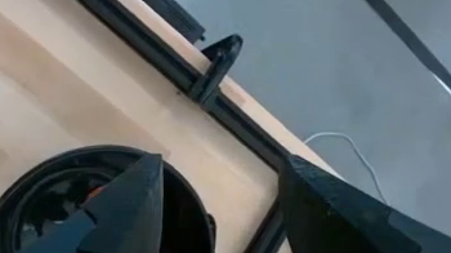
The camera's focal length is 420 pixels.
[request] With x increasing toward the image's left edge, which of the black cup at (184,244) or the black frame rail at (105,7) has the smaller x? Answer in JSON.
[reply] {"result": "the black cup"}
[request] Tapping the black frame rail at (105,7) on its right edge sends it which way, away from the centre or toward the centre of the image? Answer in JSON.
[reply] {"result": "away from the centre"}
